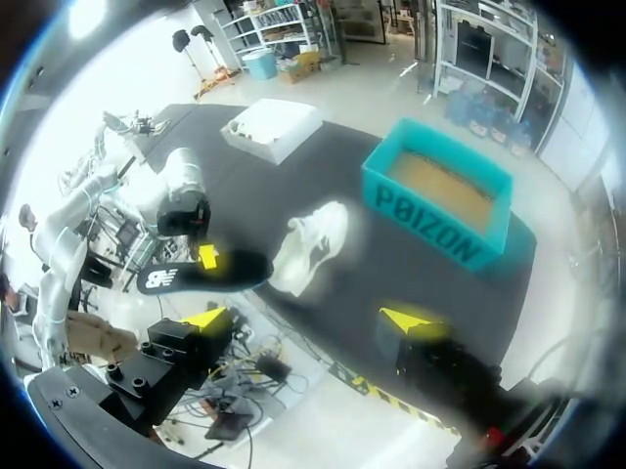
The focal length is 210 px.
How long is the shoe @ 316,239 from one end to the other? [cm]
Answer: 25.7
Guess how far the teal shoebox is from the lens. [cm]
Answer: 36.6
Depth estimate for the shoe @ 316,239, please. [cm]
Answer: 49.2
If you stretched a string from the teal shoebox @ 474,249 straight to the shoe @ 316,239, how long would it be? [cm]
Answer: 39.4
